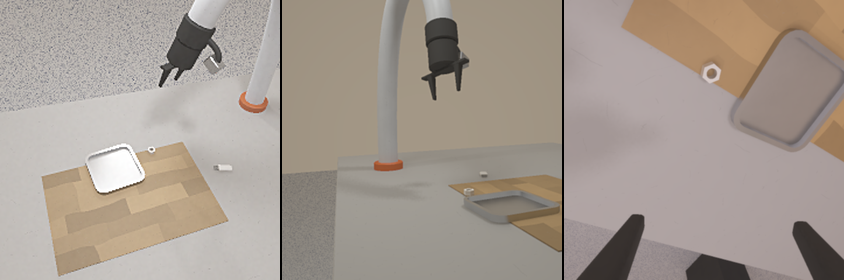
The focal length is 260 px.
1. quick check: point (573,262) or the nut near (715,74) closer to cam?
The nut near (715,74).
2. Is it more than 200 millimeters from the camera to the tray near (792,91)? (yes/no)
Yes.
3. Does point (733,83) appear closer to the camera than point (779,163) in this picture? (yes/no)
Yes.
